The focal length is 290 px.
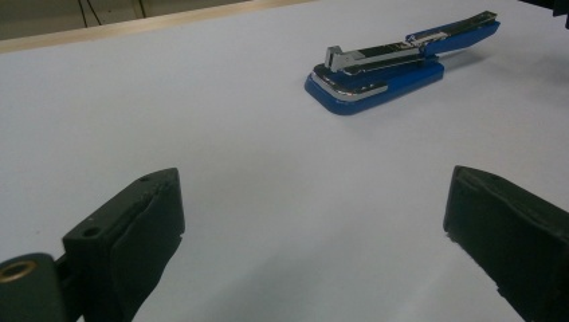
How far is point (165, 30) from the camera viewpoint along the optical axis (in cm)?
32.3

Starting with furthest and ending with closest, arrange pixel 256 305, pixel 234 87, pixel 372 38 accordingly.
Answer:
pixel 372 38
pixel 234 87
pixel 256 305

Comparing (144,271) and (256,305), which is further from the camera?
(256,305)

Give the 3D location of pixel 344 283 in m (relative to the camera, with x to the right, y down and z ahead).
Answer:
(0.028, 0.058, 0.138)

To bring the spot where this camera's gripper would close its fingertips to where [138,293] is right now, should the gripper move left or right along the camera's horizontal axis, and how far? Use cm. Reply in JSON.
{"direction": "left", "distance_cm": 4.4}

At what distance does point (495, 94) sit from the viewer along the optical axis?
26.3 cm

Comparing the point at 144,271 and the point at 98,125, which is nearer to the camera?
the point at 144,271

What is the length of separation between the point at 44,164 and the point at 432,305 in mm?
231

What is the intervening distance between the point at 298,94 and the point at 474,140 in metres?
0.140

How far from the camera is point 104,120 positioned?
21.1cm

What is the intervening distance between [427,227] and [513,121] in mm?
148

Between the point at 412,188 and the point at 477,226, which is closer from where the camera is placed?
the point at 477,226

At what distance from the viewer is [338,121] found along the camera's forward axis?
0.224 meters

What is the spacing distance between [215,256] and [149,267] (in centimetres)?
7.5

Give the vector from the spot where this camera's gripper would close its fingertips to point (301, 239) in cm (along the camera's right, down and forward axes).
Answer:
(-0.1, 3.4, 3.9)

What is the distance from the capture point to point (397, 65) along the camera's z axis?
24.9 centimetres

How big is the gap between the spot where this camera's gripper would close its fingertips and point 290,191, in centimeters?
6.2

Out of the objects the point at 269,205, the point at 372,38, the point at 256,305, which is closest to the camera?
the point at 256,305

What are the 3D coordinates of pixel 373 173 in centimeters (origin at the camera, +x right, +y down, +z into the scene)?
(5.7, 0.8, 18.8)

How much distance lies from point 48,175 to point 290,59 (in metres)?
0.217

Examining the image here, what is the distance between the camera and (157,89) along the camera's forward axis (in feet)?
0.795

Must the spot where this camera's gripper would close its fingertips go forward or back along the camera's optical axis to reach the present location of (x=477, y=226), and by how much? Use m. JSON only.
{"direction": "back", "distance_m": 0.035}

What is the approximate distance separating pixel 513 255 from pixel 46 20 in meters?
1.461

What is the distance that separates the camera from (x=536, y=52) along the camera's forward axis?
0.329 metres

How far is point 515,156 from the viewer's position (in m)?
0.206

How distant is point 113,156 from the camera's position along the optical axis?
187 mm

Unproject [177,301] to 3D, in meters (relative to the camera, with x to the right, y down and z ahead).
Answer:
(-0.048, 0.062, 0.129)
